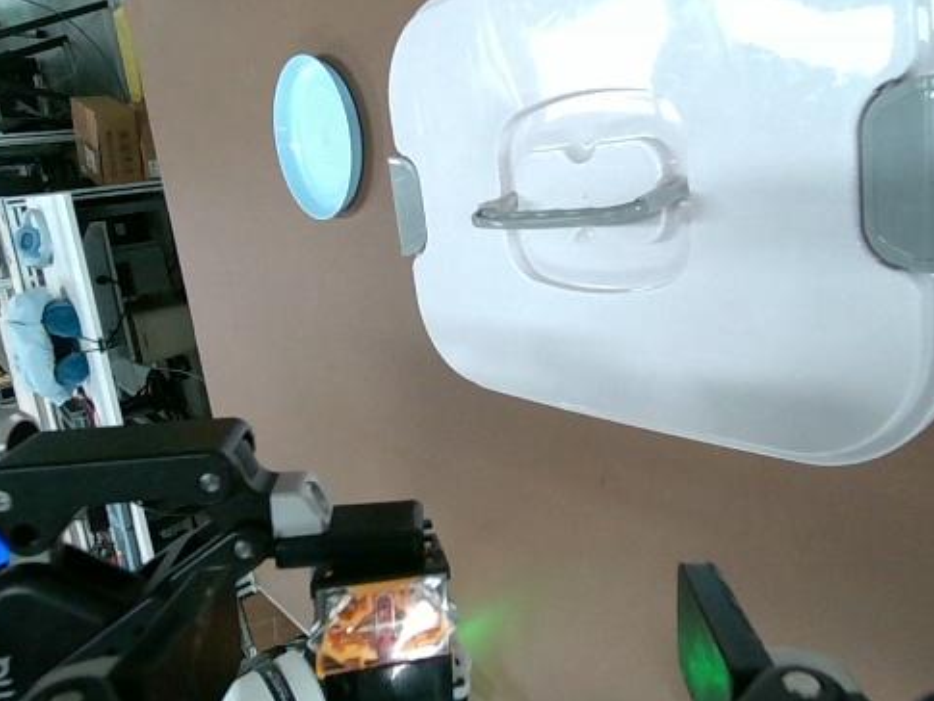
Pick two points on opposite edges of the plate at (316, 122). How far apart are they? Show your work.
True span ≈ 18.3 cm
Opposite edges: (317, 60), (317, 218)
Span in pixels = 218 - 60 = 158 px
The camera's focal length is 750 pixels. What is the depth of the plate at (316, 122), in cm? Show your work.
Distance = focal length * true span / span in pixels = 750 * 18.3 / 158 = 86.9 cm
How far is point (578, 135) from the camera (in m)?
0.37
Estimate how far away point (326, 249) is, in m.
0.93
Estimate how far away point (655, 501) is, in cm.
59.5
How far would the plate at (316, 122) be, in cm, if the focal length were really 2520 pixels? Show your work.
Distance = focal length * true span / span in pixels = 2520 * 18.3 / 158 = 291.9 cm
